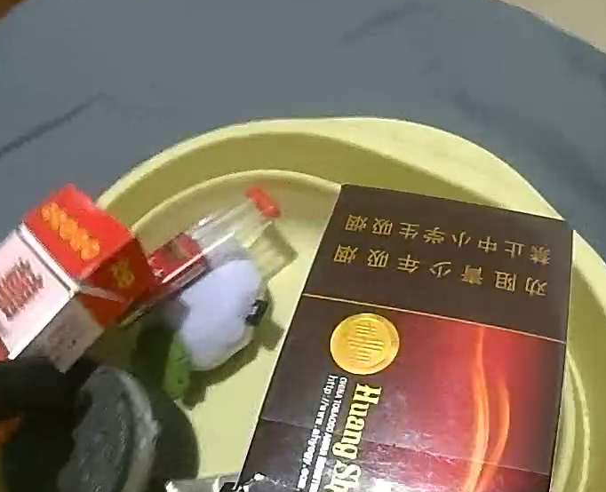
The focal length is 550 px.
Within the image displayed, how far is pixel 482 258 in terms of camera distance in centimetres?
11.4

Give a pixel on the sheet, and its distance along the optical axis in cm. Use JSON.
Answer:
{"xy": [289, 30], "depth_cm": 37.4}

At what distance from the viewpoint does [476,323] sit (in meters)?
0.11

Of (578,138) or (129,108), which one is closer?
(578,138)

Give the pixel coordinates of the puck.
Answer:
(93,458)

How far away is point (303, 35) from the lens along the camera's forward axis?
36.7 cm

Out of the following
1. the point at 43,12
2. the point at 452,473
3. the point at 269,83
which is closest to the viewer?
the point at 452,473

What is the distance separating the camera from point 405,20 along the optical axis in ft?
1.15

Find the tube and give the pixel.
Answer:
[244, 217]

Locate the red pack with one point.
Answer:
[58, 279]

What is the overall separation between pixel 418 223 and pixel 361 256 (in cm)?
1.5

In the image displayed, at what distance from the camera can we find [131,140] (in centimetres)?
35.1

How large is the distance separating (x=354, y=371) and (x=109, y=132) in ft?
1.02

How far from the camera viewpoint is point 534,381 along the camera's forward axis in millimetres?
96

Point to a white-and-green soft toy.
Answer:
(218, 314)

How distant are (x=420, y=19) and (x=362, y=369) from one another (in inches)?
12.22

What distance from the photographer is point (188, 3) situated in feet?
1.40

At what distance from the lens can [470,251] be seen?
11.6 centimetres

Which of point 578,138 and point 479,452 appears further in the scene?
point 578,138

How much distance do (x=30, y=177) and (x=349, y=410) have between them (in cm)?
33.9

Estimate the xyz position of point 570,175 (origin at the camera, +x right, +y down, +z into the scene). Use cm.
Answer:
(12.2, -3.7, 23.5)

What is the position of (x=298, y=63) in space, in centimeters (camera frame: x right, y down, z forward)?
(-0.6, -12.1, 35.2)

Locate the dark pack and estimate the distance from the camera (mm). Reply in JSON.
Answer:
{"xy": [431, 403], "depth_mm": 98}
